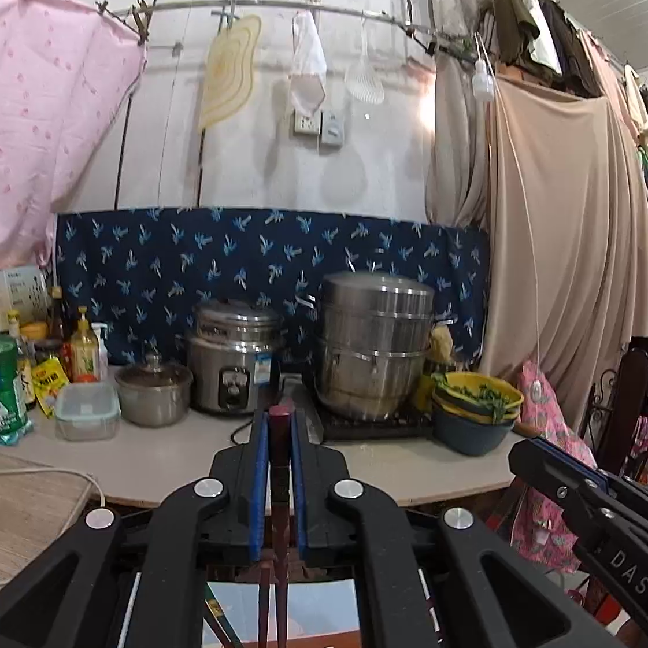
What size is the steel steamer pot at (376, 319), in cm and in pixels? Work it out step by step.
True size ~ 34.1 cm
Edges: (369, 421), (379, 272)
Apparent size = sqrt((379 - 369)**2 + (421 - 272)**2) = 149 px
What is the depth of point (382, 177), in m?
1.151
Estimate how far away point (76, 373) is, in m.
0.843
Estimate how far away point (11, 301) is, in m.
0.769
